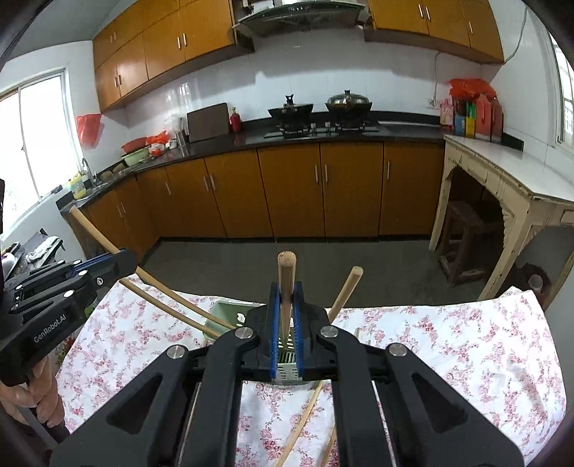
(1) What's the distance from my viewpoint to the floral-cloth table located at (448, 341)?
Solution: 11.6 inches.
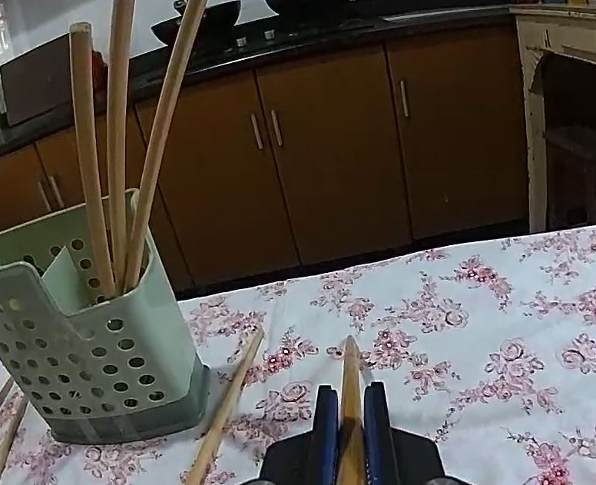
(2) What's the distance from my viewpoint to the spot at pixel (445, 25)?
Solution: 48.2 inches.
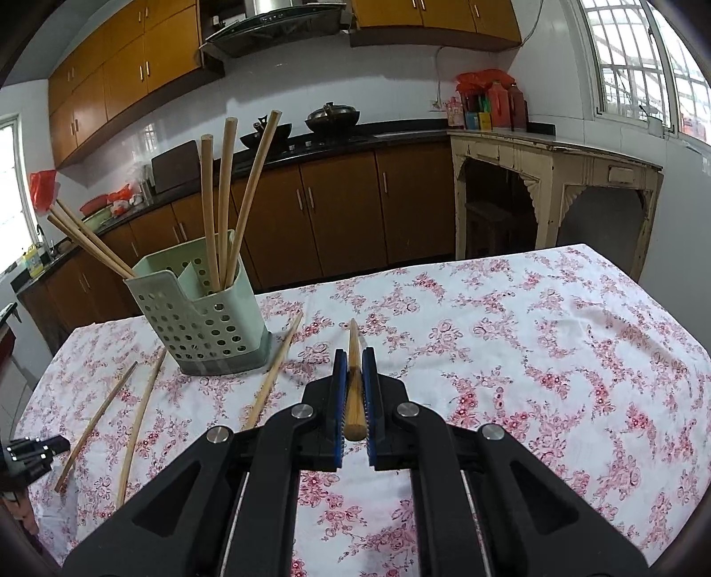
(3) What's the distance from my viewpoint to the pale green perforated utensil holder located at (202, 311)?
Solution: 9.4 inches.
